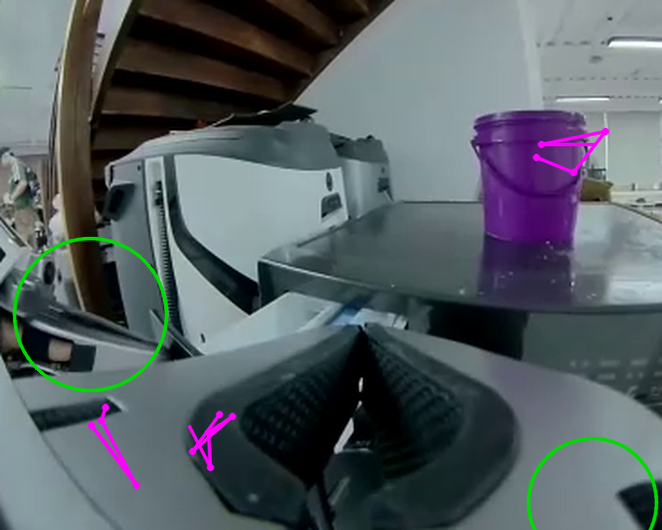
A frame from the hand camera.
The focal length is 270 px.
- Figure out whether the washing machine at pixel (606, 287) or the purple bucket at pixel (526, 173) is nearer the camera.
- The washing machine is nearer.
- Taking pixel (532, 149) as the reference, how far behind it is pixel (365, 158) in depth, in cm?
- Around 93.7 centimetres, I think.
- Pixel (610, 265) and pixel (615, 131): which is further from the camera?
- Pixel (615, 131) is further.
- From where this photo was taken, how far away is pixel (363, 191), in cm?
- The depth is 119.6 centimetres.
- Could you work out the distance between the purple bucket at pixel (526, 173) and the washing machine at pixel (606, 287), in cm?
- 17.7 centimetres or so.
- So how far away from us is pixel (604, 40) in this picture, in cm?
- Looks like 163.1 centimetres.
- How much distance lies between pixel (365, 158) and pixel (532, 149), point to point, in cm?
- The distance is about 100.7 centimetres.
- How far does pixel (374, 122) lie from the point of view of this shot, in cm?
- Roughly 153.4 centimetres from the viewpoint.
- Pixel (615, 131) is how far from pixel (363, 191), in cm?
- Around 657.9 centimetres.
